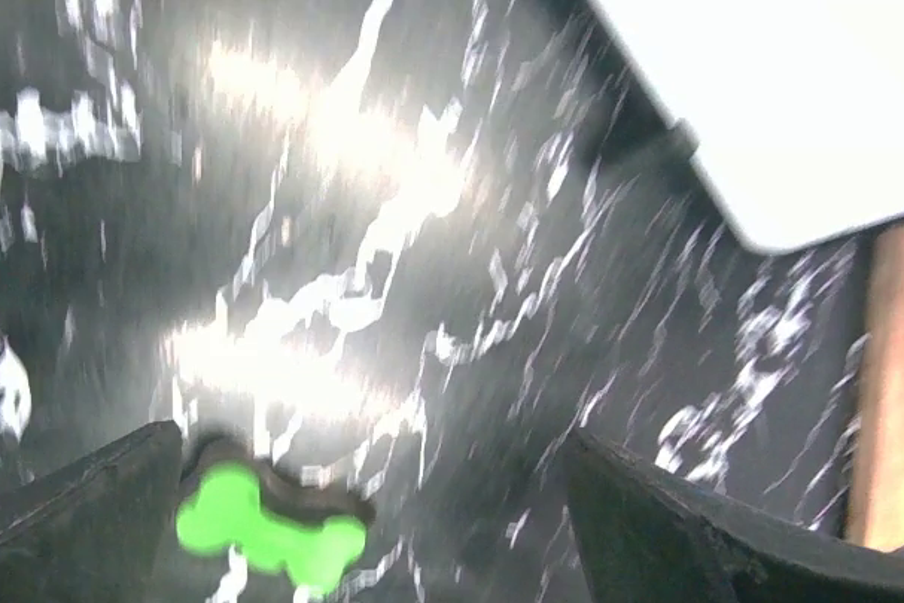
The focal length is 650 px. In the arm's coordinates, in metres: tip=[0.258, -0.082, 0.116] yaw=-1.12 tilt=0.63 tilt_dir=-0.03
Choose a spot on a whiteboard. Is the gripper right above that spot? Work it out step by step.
Whiteboard: pixel (830, 103)
Going straight down, the gripper lands at: (282, 324)
Offset right in the image ≈ 0.182 m
Offset up in the image ≈ 0.080 m
Image right, in the arm's axes = (cos(yaw), sin(yaw)) = (cos(-1.12), sin(-1.12)) = (0.436, -0.900)
Image up, in the arm's axes = (-sin(yaw), cos(yaw)) = (0.900, 0.436)
Move = offset right · image right + offset up · image up = 0.182 · (0.436, -0.900) + 0.080 · (0.900, 0.436) = (0.151, -0.129) m
Target = tip + move = (0.258, -0.082) + (0.151, -0.129) = (0.409, -0.211) m
Length of the move = √(0.151² + (-0.129)²) = 0.199 m
Lined up (within 0.02 m)? 0.199 ≥ 0.02, so no
